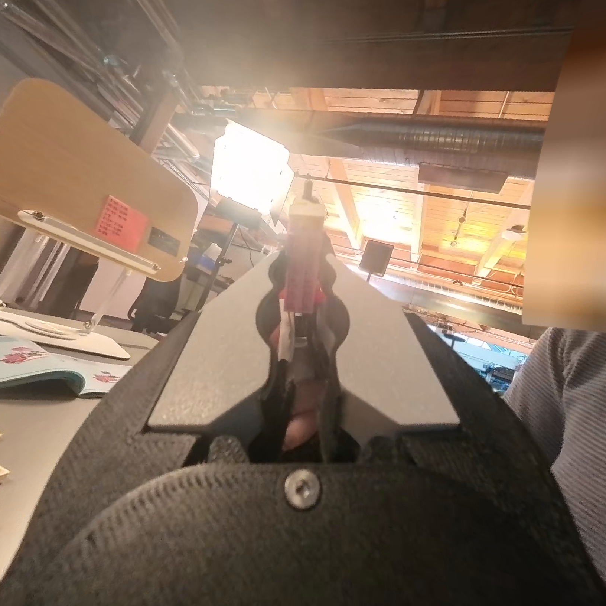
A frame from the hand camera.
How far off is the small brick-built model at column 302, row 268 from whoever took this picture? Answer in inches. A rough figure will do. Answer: 5
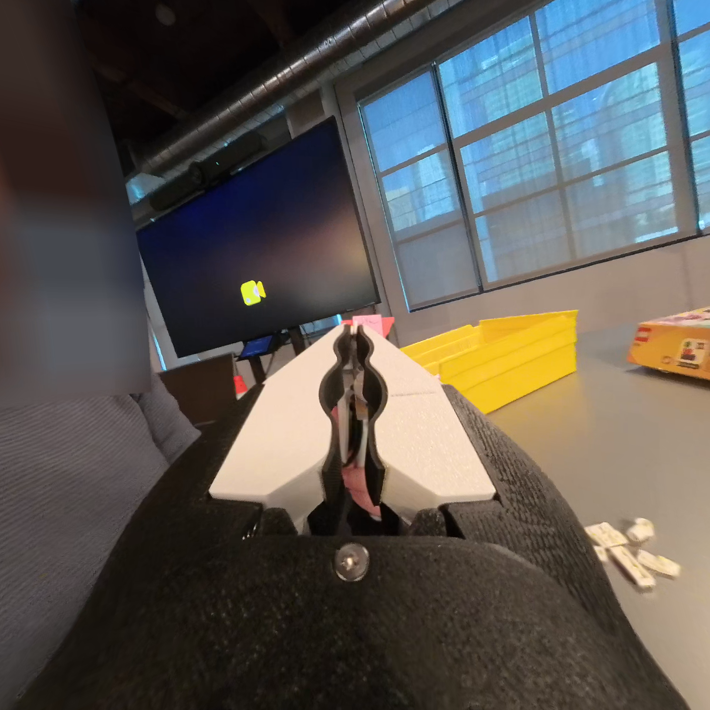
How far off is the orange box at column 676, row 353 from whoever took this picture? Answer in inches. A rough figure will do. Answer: 15
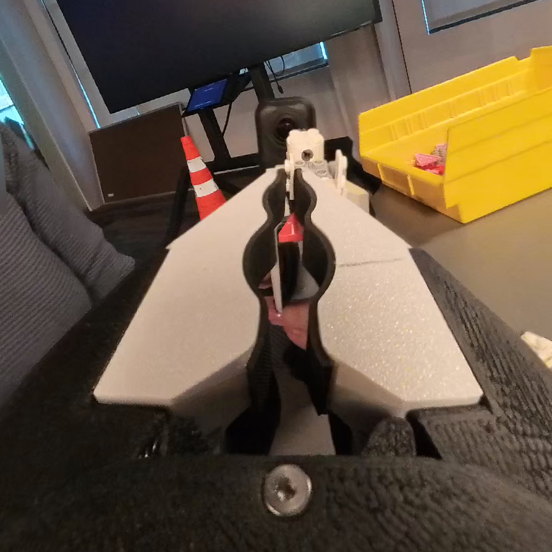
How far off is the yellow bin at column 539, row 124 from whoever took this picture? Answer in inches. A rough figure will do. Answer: 13
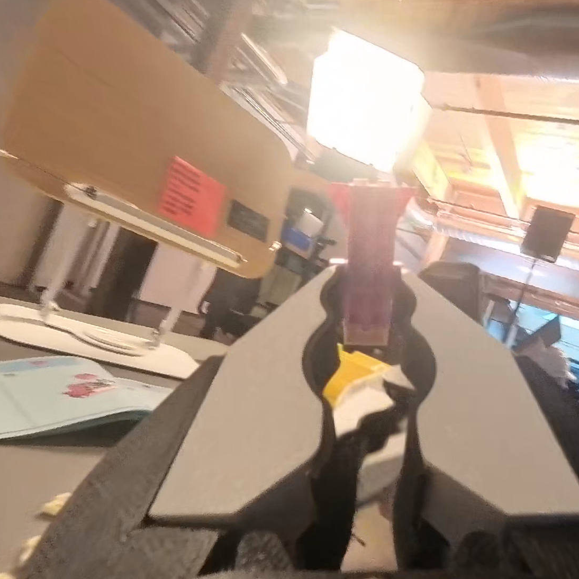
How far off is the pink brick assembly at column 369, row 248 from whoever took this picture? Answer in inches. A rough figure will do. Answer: 5
